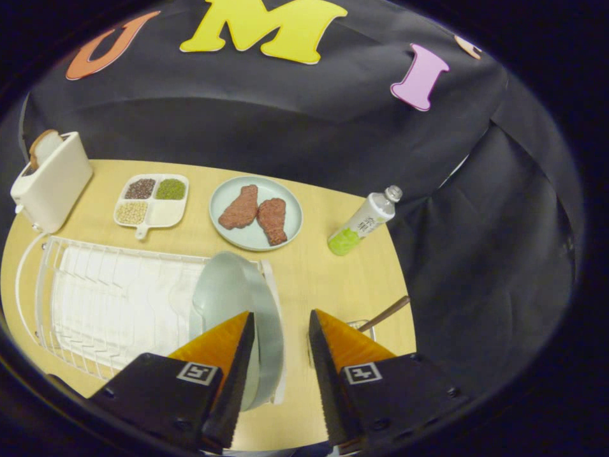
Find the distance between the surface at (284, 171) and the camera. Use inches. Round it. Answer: 25 inches.
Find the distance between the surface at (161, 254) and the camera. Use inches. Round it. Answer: 12 inches.
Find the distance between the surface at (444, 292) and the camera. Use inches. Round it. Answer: 28 inches.
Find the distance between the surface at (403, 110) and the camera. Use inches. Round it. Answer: 18 inches.
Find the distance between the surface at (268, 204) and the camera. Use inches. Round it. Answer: 18 inches.
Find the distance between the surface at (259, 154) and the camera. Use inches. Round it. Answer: 22 inches.
